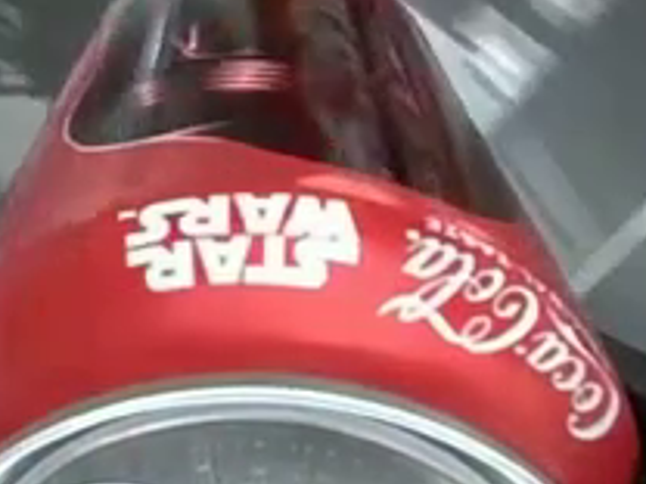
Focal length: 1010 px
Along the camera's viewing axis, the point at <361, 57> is 10.9cm out.
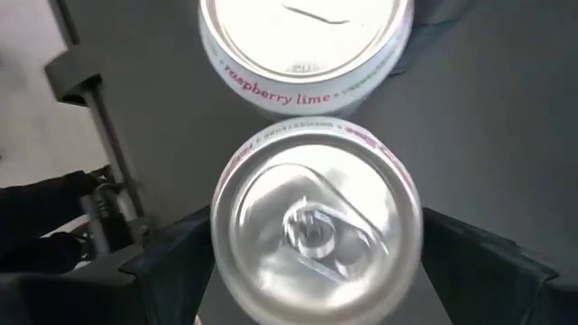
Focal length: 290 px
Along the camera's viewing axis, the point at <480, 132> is 19.4cm out.
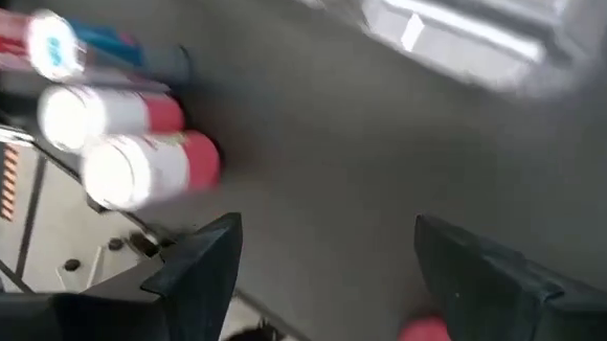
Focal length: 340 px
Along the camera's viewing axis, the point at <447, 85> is 28.7cm out.
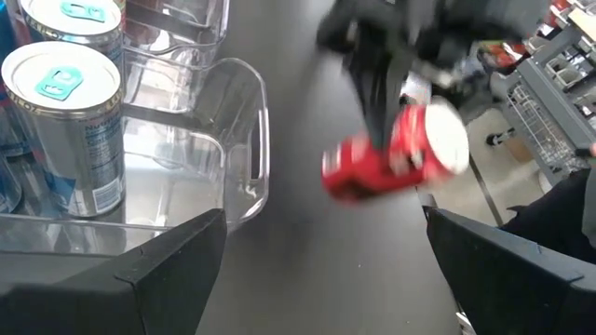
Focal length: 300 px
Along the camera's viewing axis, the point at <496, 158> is 235.0cm out.
